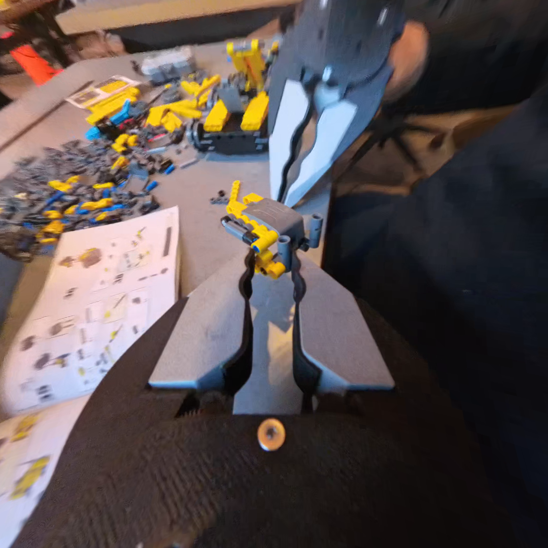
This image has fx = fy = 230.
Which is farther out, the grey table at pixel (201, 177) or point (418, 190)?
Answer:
The grey table at pixel (201, 177).
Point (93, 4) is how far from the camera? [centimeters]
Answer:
61.6 centimeters.
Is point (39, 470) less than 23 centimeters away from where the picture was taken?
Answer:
Yes.
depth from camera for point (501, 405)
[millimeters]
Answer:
116 millimeters.
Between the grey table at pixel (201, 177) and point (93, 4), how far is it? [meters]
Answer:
0.787 meters.
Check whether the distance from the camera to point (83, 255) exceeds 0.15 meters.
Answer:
Yes.
